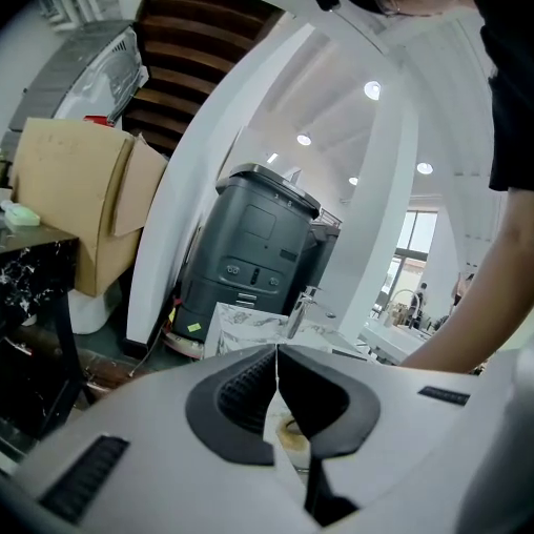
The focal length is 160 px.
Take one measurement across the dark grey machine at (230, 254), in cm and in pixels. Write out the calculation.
Real size ≈ 55.2 cm
Opposite edges: (196, 242), (295, 278)
Apparent size = √((295 − 196)² + (278 − 242)²) = 105 px
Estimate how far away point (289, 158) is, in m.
4.491
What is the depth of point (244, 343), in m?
0.355
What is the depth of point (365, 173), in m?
0.759
